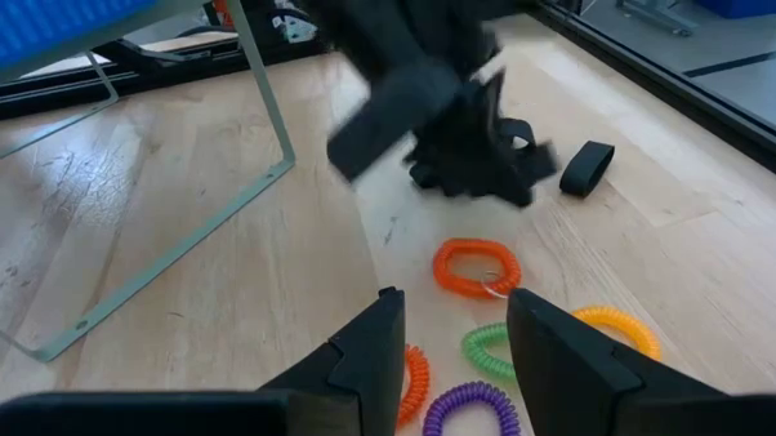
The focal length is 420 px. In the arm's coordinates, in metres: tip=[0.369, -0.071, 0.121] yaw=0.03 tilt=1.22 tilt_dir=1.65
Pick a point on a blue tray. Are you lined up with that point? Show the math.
Blue tray: pixel (41, 23)
Spot straight below the gripper: below the image
Error right in the image: about -0.173 m
Error up in the image: about 0.131 m
Image right, in the arm's axes = (cos(yaw), sin(yaw)) = (cos(0.03), sin(0.03)) = (1.000, 0.030)
Image up, in the arm's axes = (-sin(yaw), cos(yaw)) = (-0.030, 1.000)
Move = error right * image right + error up * image up = -0.173 * (1.000, 0.030) + 0.131 * (-0.030, 1.000) = (-0.177, 0.126) m
Goal = tip + move = (0.369, -0.071) + (-0.177, 0.126) = (0.192, 0.055) m
Distance to move = sqrt((-0.177)^2 + 0.126^2) = 0.217 m
Lined up (within 0.02 m)? 0.217 >= 0.02, so no
